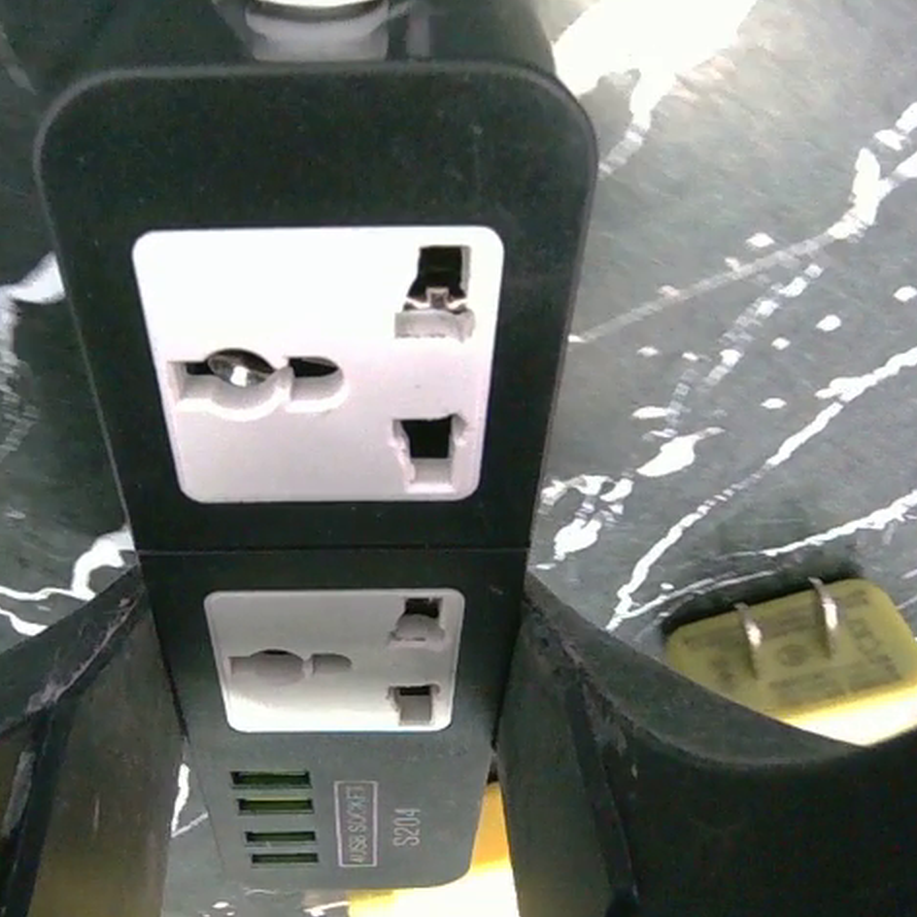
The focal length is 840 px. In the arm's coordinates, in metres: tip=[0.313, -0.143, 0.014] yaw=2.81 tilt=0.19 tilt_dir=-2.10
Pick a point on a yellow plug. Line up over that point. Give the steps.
Yellow plug: at (816, 657)
Going straight down, the gripper lands at: (338, 560)
Gap right in the picture ~ 0.085 m
Gap up in the picture ~ -0.014 m
Picture right, in the arm's axes = (cos(yaw), sin(yaw)) = (cos(2.81), sin(2.81)) = (-0.946, 0.326)
Picture up, in the arm's axes = (-sin(yaw), cos(yaw)) = (-0.326, -0.946)
Move = gap right * picture right + gap up * picture up = 0.085 * (-0.946, 0.326) + (-0.014) * (-0.326, -0.946) = (-0.076, 0.041) m
Target = tip + move = (0.313, -0.143) + (-0.076, 0.041) = (0.237, -0.102) m
Distance to move = sqrt((-0.076)**2 + 0.041**2) = 0.086 m
Already lined up (within 0.02 m)? 0.086 >= 0.02, so no
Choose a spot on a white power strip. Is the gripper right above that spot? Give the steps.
White power strip: at (323, 327)
Going straight down, the gripper lands at: (338, 560)
Gap right in the picture ~ -0.002 m
Gap up in the picture ~ 0.066 m
Picture right, in the arm's axes = (cos(yaw), sin(yaw)) = (cos(2.81), sin(2.81)) = (-0.946, 0.326)
Picture up, in the arm's axes = (-sin(yaw), cos(yaw)) = (-0.326, -0.946)
Move = gap right * picture right + gap up * picture up = -0.002 * (-0.946, 0.326) + 0.066 * (-0.326, -0.946) = (-0.020, -0.063) m
Target = tip + move = (0.313, -0.143) + (-0.020, -0.063) = (0.293, -0.206) m
Distance to move = sqrt((-0.020)**2 + (-0.063)**2) = 0.066 m
Lined up (within 0.02 m)? 0.066 >= 0.02, so no
